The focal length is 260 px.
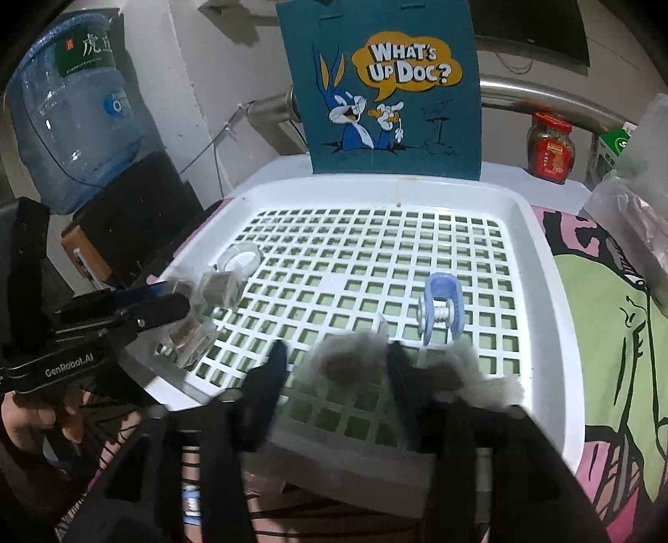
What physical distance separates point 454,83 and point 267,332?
1.124 ft

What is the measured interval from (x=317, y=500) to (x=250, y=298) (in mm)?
152

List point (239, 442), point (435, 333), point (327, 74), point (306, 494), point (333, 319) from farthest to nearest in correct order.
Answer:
point (327, 74)
point (333, 319)
point (435, 333)
point (306, 494)
point (239, 442)

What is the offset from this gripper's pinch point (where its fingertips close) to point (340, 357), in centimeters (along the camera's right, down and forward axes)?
(0.2, 0.6, 0.8)

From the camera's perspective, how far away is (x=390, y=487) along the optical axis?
7.1cm

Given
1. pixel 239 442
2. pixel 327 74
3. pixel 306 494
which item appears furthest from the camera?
pixel 327 74

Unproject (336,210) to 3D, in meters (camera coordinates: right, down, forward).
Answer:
(0.001, -0.073, 0.260)

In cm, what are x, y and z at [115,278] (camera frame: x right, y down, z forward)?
(-37.0, -0.4, 31.2)

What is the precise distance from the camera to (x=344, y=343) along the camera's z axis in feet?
0.47

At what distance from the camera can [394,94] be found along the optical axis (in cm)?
26.9

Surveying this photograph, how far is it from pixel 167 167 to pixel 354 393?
0.51 metres

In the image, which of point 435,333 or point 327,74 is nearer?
point 435,333

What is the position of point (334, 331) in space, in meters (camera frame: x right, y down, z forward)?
(-0.001, 0.032, 0.159)

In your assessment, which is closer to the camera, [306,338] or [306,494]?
[306,494]

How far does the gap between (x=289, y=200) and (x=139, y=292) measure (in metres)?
0.19

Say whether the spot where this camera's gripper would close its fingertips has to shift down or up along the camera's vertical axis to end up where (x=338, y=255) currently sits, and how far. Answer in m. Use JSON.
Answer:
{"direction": "up", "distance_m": 0.057}

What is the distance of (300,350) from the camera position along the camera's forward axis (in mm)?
154

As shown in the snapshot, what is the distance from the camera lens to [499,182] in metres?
0.28

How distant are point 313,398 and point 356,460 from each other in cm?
4.3

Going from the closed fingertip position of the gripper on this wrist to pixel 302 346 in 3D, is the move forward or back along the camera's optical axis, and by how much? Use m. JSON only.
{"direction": "forward", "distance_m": 0.027}

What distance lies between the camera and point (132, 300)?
15.0 cm

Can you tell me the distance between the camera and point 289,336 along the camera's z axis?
0.16 meters

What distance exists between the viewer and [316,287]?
0.622 feet

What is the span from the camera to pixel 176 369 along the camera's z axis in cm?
15.5

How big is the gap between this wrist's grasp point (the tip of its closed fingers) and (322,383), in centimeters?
2.4

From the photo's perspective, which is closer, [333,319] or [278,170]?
[333,319]

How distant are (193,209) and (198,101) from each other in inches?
9.23
